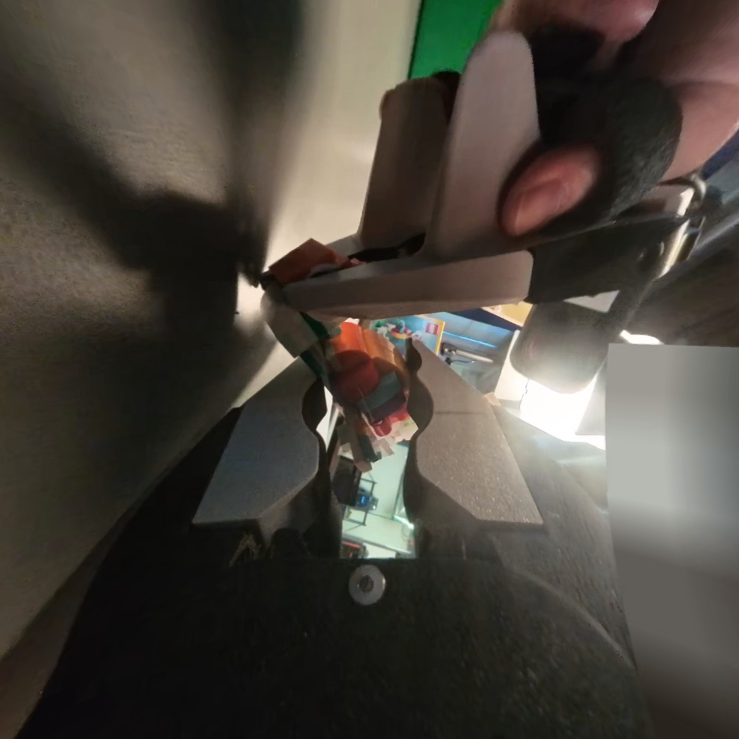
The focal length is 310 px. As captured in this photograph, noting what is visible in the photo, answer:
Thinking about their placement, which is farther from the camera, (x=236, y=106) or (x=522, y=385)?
(x=522, y=385)

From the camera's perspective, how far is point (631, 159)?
72 millimetres

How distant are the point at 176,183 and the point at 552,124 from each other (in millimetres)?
91

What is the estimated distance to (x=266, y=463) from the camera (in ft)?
0.25

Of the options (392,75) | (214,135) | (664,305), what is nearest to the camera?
(214,135)

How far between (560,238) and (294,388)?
0.09 metres

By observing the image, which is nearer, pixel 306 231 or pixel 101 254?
pixel 101 254

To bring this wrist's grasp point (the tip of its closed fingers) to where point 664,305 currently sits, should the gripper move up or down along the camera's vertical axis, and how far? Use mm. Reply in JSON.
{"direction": "up", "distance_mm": 540}

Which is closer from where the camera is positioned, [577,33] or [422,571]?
[422,571]

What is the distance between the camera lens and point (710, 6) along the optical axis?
2.92 inches

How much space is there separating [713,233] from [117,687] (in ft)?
10.89

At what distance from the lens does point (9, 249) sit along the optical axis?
0.115 feet

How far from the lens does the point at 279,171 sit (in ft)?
0.30

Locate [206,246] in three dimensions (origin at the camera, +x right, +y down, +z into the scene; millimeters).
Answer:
(-36, -27, 69)

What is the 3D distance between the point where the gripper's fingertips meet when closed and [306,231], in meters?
0.06

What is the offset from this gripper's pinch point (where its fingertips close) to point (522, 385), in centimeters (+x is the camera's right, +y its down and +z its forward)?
(38.8, 5.5, 63.2)

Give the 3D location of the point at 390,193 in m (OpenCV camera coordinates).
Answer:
(0.007, -0.061, 0.107)

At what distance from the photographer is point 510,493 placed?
0.224 ft

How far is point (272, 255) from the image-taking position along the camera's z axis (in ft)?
0.34

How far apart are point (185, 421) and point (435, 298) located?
73mm

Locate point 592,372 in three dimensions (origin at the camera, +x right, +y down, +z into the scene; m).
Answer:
(0.120, 0.002, 0.168)

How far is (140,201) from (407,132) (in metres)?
0.09

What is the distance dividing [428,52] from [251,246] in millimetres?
311

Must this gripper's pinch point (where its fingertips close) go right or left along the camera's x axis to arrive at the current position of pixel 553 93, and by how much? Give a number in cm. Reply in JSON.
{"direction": "right", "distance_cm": 4.5}

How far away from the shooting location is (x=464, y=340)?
1058mm

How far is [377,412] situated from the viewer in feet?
0.35

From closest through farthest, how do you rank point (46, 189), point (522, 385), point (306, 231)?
point (46, 189)
point (306, 231)
point (522, 385)
